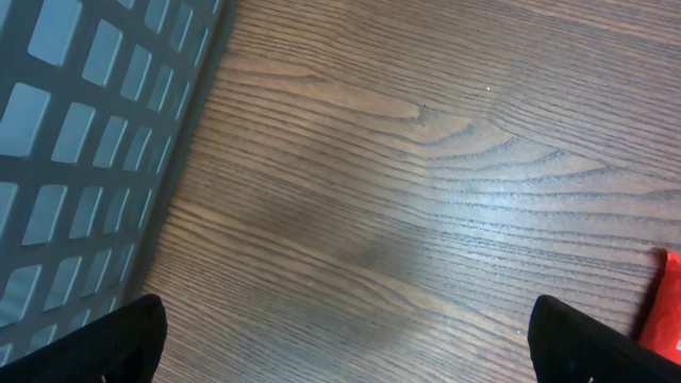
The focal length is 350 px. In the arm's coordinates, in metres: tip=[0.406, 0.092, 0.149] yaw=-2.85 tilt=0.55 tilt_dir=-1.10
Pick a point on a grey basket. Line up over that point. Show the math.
Grey basket: at (110, 60)
Where the gripper would land: (363, 256)
Gap right in the image ≈ -0.104 m
Gap up in the image ≈ 0.093 m
Image right, in the arm's axes = (cos(yaw), sin(yaw)) = (cos(-2.85), sin(-2.85)) = (-0.958, -0.287)
Image up, in the arm's axes = (-sin(yaw), cos(yaw)) = (0.287, -0.958)
Move = gap right × image right + gap up × image up = -0.104 × (-0.958, -0.287) + 0.093 × (0.287, -0.958) = (0.126, -0.059) m
New position = tip + move = (0.406, 0.092) + (0.126, -0.059) = (0.532, 0.033) m
Distance to move = √(0.126² + (-0.059)²) = 0.139 m
Lined up to begin with (within 0.02 m)? 0.139 ≥ 0.02, so no
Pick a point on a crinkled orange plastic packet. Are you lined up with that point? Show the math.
Crinkled orange plastic packet: at (661, 335)
Where the gripper would land: (363, 256)
Gap right in the image ≈ 0.182 m
Gap up in the image ≈ -0.042 m
Image right, in the arm's axes = (cos(yaw), sin(yaw)) = (cos(-2.85), sin(-2.85)) = (-0.958, -0.287)
Image up, in the arm's axes = (-sin(yaw), cos(yaw)) = (0.287, -0.958)
Move = gap right × image right + gap up × image up = 0.182 × (-0.958, -0.287) + (-0.042) × (0.287, -0.958) = (-0.186, -0.012) m
New position = tip + move = (0.406, 0.092) + (-0.186, -0.012) = (0.220, 0.080) m
Distance to move = √((-0.186)² + (-0.012)²) = 0.186 m
Lined up (within 0.02 m)? 0.186 ≥ 0.02, so no
